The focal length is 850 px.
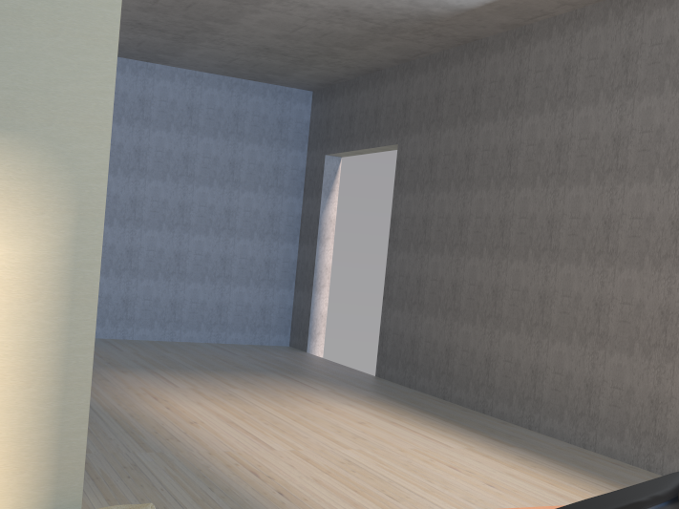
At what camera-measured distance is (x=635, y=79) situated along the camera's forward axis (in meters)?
5.18

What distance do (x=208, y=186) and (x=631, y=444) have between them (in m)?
5.16

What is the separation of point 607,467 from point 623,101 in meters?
2.16

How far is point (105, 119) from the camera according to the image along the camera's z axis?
3.05 metres

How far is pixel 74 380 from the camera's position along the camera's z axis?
3.03 m

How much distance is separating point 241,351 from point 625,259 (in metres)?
4.25

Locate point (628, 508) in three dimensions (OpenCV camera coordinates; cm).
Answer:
(50, 44, 148)

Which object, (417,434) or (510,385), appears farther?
(510,385)

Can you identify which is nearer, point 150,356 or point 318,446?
point 318,446

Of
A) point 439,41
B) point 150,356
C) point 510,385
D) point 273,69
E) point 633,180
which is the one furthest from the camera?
point 273,69

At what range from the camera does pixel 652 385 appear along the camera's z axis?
4.84 metres

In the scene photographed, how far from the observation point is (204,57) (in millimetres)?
7966

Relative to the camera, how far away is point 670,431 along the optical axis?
4.70m

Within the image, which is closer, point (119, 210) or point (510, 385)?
point (510, 385)

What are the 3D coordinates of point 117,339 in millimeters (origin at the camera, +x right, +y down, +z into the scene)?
(-2215, 848, 8316)

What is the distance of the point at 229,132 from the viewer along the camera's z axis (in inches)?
346

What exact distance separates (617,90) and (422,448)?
2463 mm

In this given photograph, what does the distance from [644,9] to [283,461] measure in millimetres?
3369

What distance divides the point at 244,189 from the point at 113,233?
4.78 ft

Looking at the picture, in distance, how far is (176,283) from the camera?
8.59m

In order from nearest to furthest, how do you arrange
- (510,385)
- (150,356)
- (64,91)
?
(64,91)
(510,385)
(150,356)

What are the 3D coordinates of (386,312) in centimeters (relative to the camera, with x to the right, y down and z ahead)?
(41, 51, 746)

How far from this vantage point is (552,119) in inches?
228
